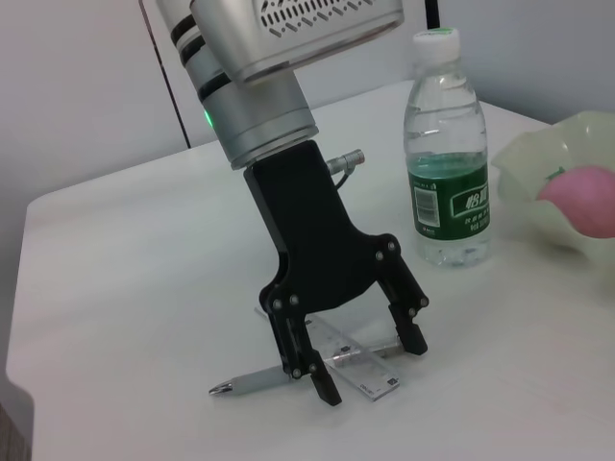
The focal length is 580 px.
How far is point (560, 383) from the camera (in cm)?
34.3
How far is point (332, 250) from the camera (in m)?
0.319
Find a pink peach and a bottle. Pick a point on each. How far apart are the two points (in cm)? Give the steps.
Pink peach: at (581, 197), depth ≈ 42.1 cm
Bottle: at (444, 144), depth ≈ 41.0 cm
Difference in the image plane ≈ 10.7 cm
Depth difference = 42.1 − 41.0 = 1.1 cm
Total distance = √(difference in the image plane² + depth difference²) = √(10.7² + 1.1²) = 10.8 cm
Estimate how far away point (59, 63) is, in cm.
72.3
